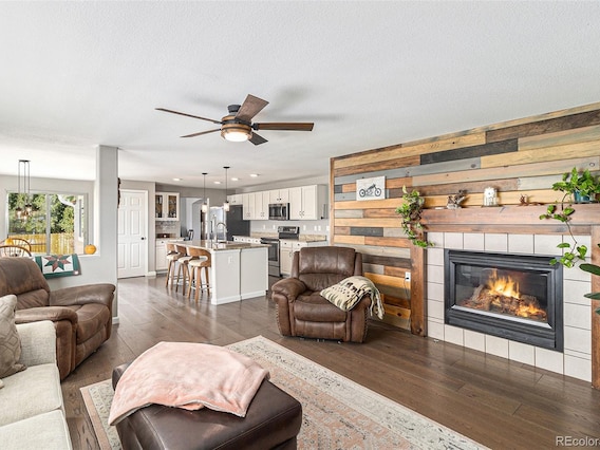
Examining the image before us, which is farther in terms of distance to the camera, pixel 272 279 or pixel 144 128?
pixel 272 279

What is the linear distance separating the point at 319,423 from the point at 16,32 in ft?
9.59

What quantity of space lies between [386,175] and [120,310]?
4353 millimetres

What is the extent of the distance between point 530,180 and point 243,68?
9.42 ft

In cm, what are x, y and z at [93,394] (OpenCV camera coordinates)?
(-162, 133, 244)

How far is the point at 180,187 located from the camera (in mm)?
8650

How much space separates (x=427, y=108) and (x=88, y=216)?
25.9 ft

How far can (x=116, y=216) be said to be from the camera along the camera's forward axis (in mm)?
4130

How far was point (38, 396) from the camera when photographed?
1572 millimetres

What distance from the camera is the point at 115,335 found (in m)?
3.71

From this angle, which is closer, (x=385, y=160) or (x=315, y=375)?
(x=315, y=375)

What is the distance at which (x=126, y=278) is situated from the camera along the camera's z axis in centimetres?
725

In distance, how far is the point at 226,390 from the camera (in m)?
1.65

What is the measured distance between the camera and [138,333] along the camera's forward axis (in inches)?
149

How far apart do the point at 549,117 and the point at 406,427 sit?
2975 millimetres

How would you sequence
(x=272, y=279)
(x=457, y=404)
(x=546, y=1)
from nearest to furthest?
(x=546, y=1) → (x=457, y=404) → (x=272, y=279)

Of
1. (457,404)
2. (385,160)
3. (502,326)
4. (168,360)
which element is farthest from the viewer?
(385,160)

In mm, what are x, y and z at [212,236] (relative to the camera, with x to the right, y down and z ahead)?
(-2540, 321, 9154)

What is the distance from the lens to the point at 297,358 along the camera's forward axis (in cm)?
313

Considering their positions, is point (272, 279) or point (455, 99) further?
point (272, 279)

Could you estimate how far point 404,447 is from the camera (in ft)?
6.42

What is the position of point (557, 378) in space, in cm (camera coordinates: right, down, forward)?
(224, 134, 289)

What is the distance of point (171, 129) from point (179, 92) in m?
1.08
